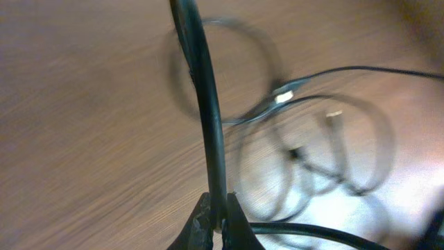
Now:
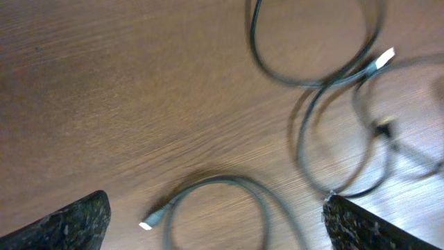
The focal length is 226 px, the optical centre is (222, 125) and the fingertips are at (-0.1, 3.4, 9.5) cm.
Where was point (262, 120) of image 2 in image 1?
[195, 160]
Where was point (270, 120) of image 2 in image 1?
[202, 159]
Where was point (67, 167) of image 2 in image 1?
out of view
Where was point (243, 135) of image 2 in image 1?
[178, 178]
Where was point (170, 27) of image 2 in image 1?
[86, 74]
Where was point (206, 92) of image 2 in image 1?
[133, 138]
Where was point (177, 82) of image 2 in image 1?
[98, 131]
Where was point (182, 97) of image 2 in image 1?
[105, 146]
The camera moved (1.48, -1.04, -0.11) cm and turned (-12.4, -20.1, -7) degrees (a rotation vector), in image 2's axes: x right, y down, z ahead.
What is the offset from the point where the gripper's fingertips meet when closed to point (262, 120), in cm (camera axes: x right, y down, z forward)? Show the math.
Same point in image 1: (195, 160)
Lens distortion: small
Without the rotation = (195, 160) rotated by (12.4, 20.1, 7) degrees = (274, 112)
Disparity in x = 274 - 262 = 12 px
Pixels from centre = 274 - 222 = 52 px
Depth = (focal length * move right - pixels from centre * move ahead) / disparity = (226 * 1.48 - 52 * (-0.11)) / 12 = (334.48 - (-5.72)) / 12 = 340.2 / 12 = 28.3 cm
Right of the camera = (x - centre x) * depth / focal length = (262 - 222) * 28.3 / 226 = 5.0 cm
Down from the camera = (y - centre y) * depth / focal length = (120 - 125) * 28.3 / 226 = -0.6 cm
From the fingertips = (right, down, depth) - fingertips = (5.0, -0.6, 28.3) - (-0.1, 3.4, 9.5) = (5.1, -4.0, 18.8) cm
Would the fingertips close on that exact spot? no
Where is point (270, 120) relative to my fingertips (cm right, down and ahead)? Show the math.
Same point in image 1: (202, 159)
Lens distortion: small
Without the rotation = (202, 159) rotated by (12.4, 20.1, 7) degrees = (282, 112)
Disparity in x = 282 - 270 = 12 px
Pixels from centre = 282 - 222 = 60 px
Depth = (focal length * move right - pixels from centre * move ahead) / disparity = (226 * 1.48 - 60 * (-0.11)) / 12 = (334.48 - (-6.6)) / 12 = 341.08 / 12 = 28.4 cm
Right of the camera = (x - centre x) * depth / focal length = (270 - 222) * 28.4 / 226 = 6.0 cm
Down from the camera = (y - centre y) * depth / focal length = (120 - 125) * 28.4 / 226 = -0.6 cm
From the fingertips = (right, down, depth) - fingertips = (6.0, -0.6, 28.4) - (-0.1, 3.4, 9.5) = (6.1, -4.0, 18.9) cm
Would the fingertips close on that exact spot? no
